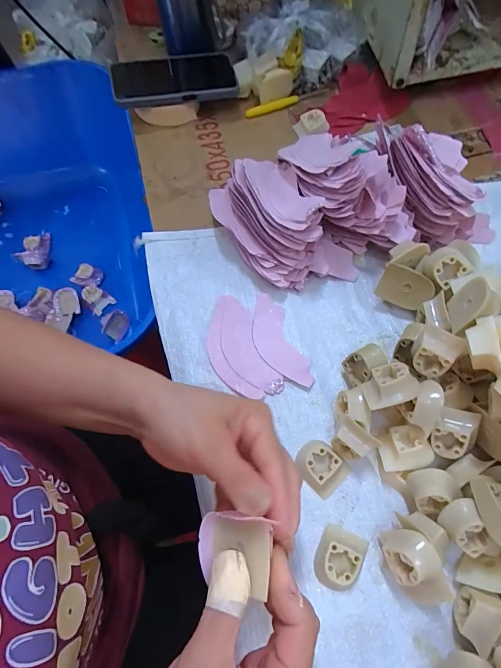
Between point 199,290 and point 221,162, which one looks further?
point 221,162

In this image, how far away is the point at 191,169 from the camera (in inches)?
19.38

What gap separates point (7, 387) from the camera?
0.267m

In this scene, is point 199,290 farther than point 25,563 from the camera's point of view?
Yes

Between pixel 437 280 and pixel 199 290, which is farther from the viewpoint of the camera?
pixel 199 290

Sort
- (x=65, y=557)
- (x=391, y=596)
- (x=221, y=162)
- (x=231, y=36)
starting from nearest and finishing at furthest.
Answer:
(x=65, y=557), (x=391, y=596), (x=221, y=162), (x=231, y=36)

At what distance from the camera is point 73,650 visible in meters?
0.200

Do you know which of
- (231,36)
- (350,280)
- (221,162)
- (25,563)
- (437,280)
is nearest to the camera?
(25,563)

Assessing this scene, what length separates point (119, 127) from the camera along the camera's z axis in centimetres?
71.5

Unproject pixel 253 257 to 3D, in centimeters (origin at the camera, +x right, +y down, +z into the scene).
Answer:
(0.7, -8.0, 39.5)

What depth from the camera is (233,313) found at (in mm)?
400

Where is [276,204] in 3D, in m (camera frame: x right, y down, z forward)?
(0.031, -0.133, 0.381)

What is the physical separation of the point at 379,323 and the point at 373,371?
0.096 m

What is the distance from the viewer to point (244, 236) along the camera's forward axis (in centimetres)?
39.9

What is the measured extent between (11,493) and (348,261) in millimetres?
368

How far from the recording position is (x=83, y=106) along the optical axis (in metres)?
0.744

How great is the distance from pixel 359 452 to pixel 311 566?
11.1 centimetres

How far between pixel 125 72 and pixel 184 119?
11.5 centimetres

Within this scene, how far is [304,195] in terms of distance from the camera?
387mm

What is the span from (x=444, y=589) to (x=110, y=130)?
87.1 cm

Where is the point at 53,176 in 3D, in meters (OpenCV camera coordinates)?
(-0.398, -0.317, 0.809)

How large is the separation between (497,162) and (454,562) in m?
0.488

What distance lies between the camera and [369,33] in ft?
1.723
